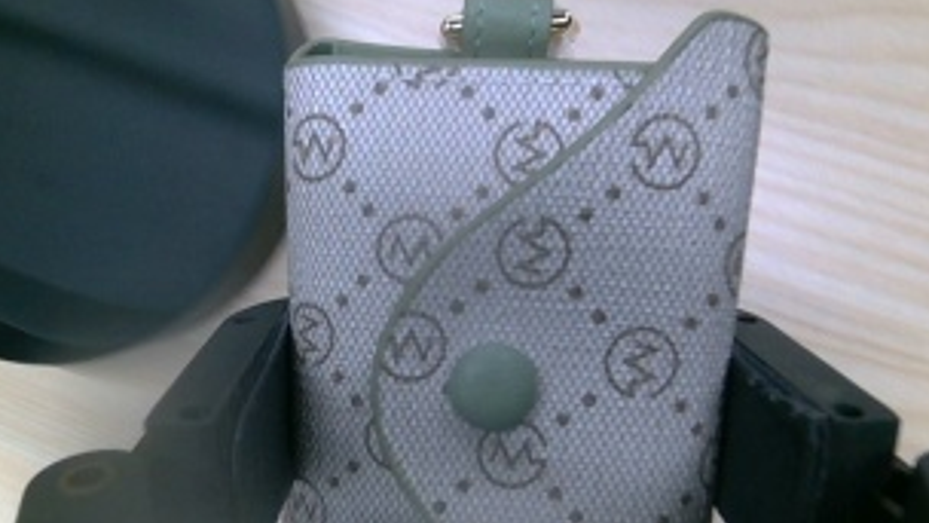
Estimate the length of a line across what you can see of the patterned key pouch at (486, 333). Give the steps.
Actual size ≈ 5.3 cm
Opposite edges: (293, 330), (730, 337)
Size in the image = √((730 - 293)² + (337 - 330)²) = 437 px
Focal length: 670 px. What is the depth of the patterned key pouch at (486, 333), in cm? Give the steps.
Distance from the camera = focal length · actual size / size in the image = 670 · 5.3 / 437 = 8.1 cm
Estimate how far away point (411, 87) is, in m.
0.07
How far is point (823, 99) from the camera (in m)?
0.19
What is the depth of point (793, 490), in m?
0.07
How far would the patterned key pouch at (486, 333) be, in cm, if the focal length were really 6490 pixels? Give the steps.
Distance from the camera = focal length · actual size / size in the image = 6490 · 5.3 / 437 = 78.7 cm
